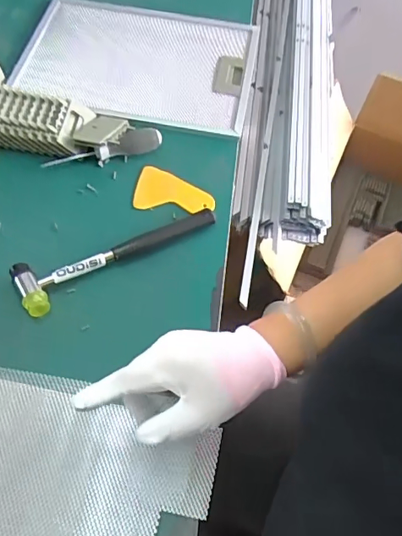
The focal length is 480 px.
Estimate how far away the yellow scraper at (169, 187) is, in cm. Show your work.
Endpoints: (133, 194), (214, 199)
Physical span ≈ 10.5 cm
Span in pixels = √((214 - 133)² + (199 - 194)²) = 81 px
Distance from the camera = focal length × physical span / span in pixels = 480 × 10.5 / 81 = 62.2 cm
